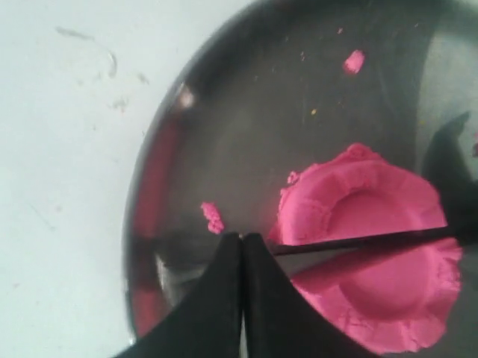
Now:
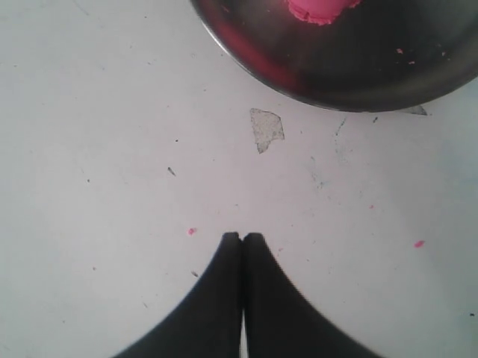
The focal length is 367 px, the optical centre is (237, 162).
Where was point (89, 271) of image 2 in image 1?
out of view
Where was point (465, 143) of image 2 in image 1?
out of view
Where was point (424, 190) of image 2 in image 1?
out of view
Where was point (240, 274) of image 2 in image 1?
on the gripper
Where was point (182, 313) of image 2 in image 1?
on the gripper
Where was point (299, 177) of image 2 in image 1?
out of view
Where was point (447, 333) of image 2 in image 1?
out of view
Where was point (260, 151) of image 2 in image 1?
out of view
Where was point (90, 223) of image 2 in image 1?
out of view
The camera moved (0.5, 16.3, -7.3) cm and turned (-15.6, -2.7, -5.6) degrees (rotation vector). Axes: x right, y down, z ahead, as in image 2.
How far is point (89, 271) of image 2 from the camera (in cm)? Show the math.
Same point in image 1: out of view, so can't triangulate
Depth ≈ 25.9 cm
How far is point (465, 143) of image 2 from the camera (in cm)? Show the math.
Same point in image 1: out of view, so can't triangulate
Depth ≈ 27.1 cm
